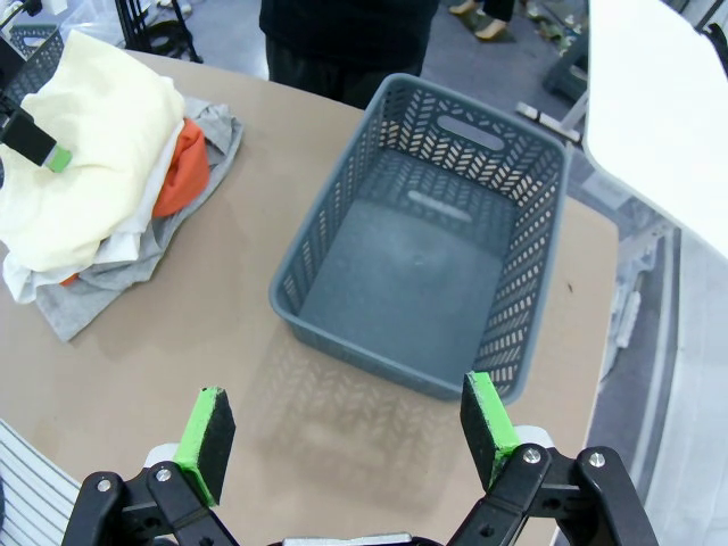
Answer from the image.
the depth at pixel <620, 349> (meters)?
1.452 m

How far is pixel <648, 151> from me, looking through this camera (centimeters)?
62.8 cm

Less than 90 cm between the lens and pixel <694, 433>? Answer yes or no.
no

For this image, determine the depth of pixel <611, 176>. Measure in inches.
23.2 in

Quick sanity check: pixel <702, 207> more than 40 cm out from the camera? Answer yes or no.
yes

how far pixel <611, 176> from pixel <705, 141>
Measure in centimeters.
43.8 cm

